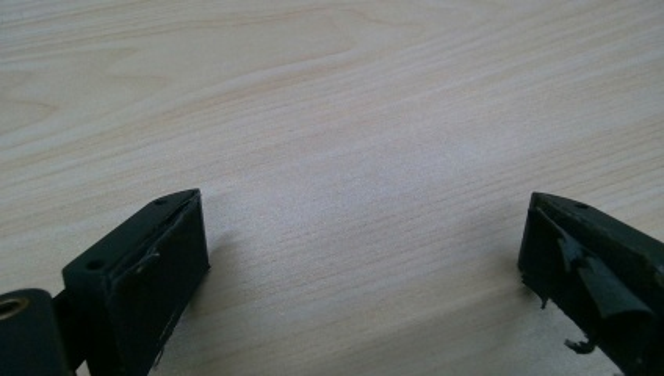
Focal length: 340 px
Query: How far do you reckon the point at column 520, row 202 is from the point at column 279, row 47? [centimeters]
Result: Roughly 10.8 centimeters.
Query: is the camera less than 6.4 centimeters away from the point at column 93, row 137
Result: no
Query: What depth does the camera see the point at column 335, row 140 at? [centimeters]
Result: 12.0 centimeters or so.
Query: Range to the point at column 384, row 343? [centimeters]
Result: It's 9.1 centimeters away.
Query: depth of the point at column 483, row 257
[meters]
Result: Estimated at 0.101 meters.
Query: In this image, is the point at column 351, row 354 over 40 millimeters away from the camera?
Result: yes
